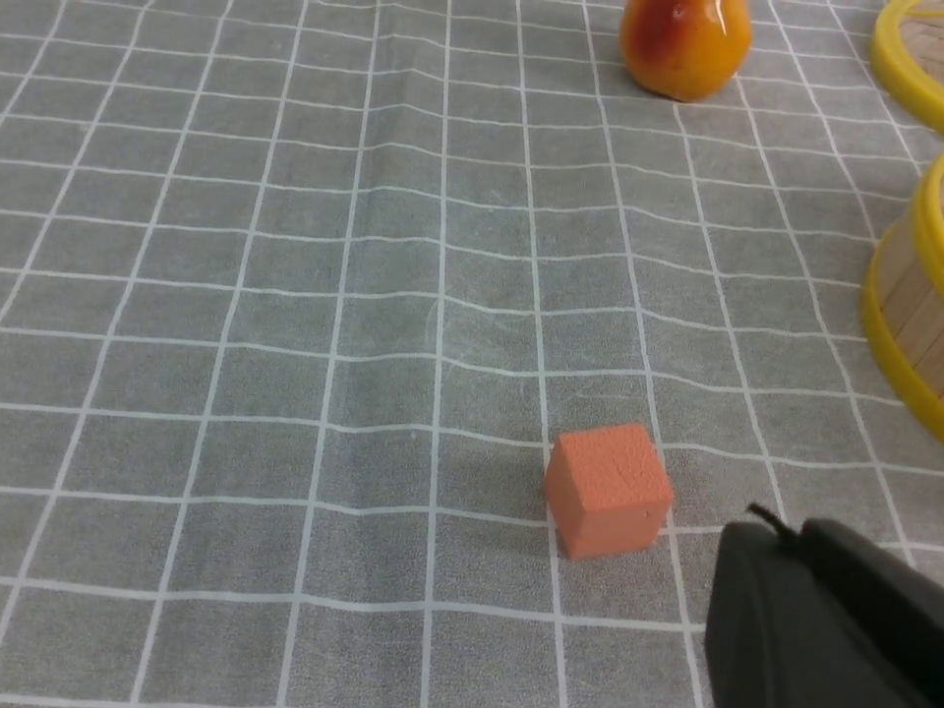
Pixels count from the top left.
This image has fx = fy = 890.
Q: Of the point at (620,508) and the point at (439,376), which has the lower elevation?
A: point at (439,376)
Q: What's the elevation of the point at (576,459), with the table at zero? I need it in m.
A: 0.034
